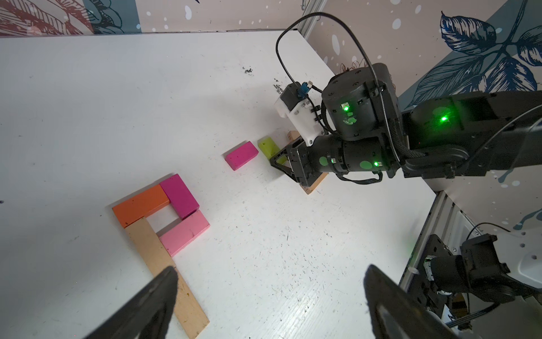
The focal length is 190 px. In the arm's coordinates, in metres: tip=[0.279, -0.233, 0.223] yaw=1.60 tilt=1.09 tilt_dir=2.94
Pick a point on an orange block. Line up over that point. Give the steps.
Orange block: pixel (141, 205)
Where the gripper would land: (210, 288)
Offset right in the image ≈ -0.107 m
Offset up in the image ≈ 0.088 m
Image right, in the arm's axes = (cos(yaw), sin(yaw)) = (cos(1.60), sin(1.60)) = (-0.029, 1.000)
Image up, in the arm's axes = (-sin(yaw), cos(yaw)) = (-1.000, -0.029)
Move = offset right × image right + offset up × image up = -0.107 × (-0.029, 1.000) + 0.088 × (-1.000, -0.029) = (-0.085, -0.110) m
New position = tip + move = (0.279, -0.233) + (-0.085, -0.110) = (0.194, -0.343) m
Length of the move = √((-0.085)² + (-0.110)²) = 0.139 m
Lined up before moving (within 0.02 m)? 0.139 ≥ 0.02, so no
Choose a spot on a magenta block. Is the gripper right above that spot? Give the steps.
Magenta block: pixel (179, 196)
Where the gripper would land: (210, 288)
Offset right in the image ≈ -0.064 m
Offset up in the image ≈ 0.108 m
Image right, in the arm's axes = (cos(yaw), sin(yaw)) = (cos(1.60), sin(1.60)) = (-0.029, 1.000)
Image up, in the arm's axes = (-sin(yaw), cos(yaw)) = (-1.000, -0.029)
Move = offset right × image right + offset up × image up = -0.064 × (-0.029, 1.000) + 0.108 × (-1.000, -0.029) = (-0.106, -0.067) m
New position = tip + move = (0.279, -0.233) + (-0.106, -0.067) = (0.173, -0.300) m
Length of the move = √((-0.106)² + (-0.067)²) = 0.125 m
Lined up (within 0.02 m)? 0.125 ≥ 0.02, so no
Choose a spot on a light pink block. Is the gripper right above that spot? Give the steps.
Light pink block: pixel (185, 233)
Where the gripper would land: (210, 288)
Offset right in the image ≈ -0.046 m
Offset up in the image ≈ 0.060 m
Image right, in the arm's axes = (cos(yaw), sin(yaw)) = (cos(1.60), sin(1.60)) = (-0.029, 1.000)
Image up, in the arm's axes = (-sin(yaw), cos(yaw)) = (-1.000, -0.029)
Move = offset right × image right + offset up × image up = -0.046 × (-0.029, 1.000) + 0.060 × (-1.000, -0.029) = (-0.059, -0.048) m
New position = tip + move = (0.279, -0.233) + (-0.059, -0.048) = (0.220, -0.281) m
Length of the move = √((-0.059)² + (-0.048)²) = 0.076 m
Lined up (within 0.02 m)? 0.076 ≥ 0.02, so no
